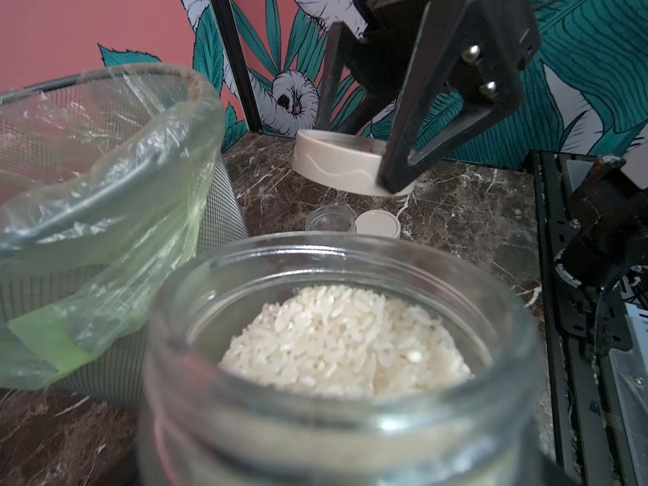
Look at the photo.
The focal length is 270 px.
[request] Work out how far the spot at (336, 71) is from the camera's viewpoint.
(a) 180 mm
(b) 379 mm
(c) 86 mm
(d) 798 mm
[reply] (a) 180 mm
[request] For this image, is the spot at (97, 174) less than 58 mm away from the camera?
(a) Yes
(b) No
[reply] (b) No
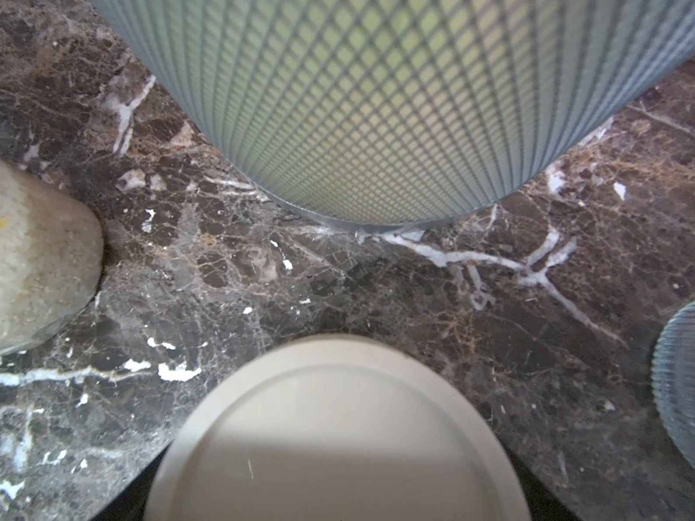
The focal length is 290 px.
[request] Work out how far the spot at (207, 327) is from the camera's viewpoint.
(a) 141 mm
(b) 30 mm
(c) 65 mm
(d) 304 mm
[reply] (a) 141 mm
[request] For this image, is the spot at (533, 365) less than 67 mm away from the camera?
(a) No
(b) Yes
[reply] (a) No
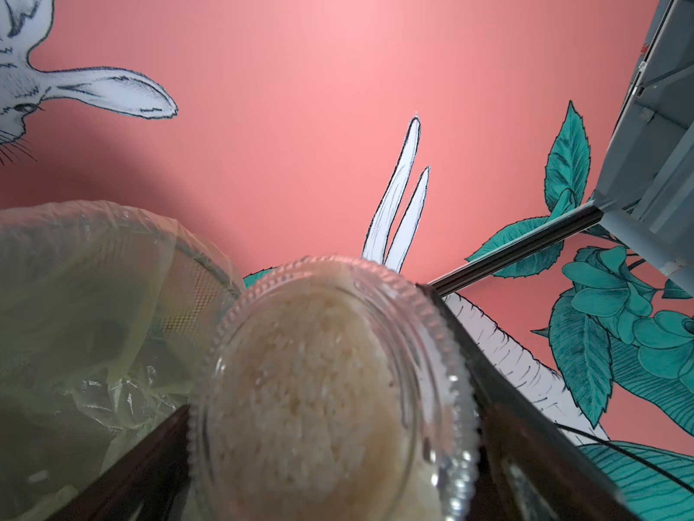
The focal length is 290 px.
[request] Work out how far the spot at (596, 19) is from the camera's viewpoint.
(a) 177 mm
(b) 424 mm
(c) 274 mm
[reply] (b) 424 mm
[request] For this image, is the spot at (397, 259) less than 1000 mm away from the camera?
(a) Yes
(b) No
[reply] (a) Yes
